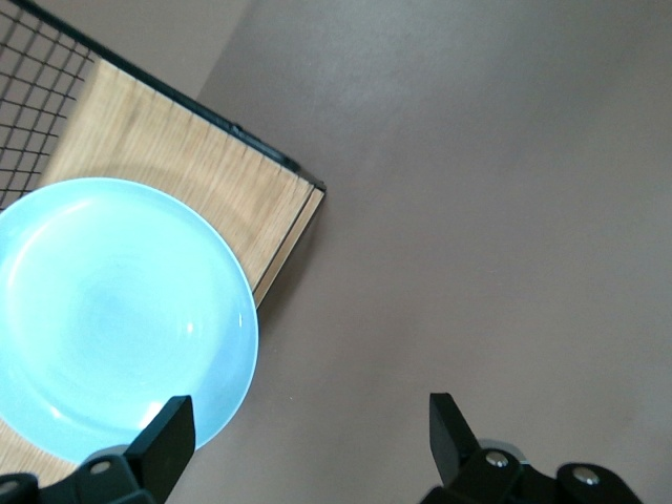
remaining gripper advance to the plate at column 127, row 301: 10 centimetres.
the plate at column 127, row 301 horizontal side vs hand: Left.
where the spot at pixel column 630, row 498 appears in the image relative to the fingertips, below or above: Below.
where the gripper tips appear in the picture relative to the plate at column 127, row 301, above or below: Below.
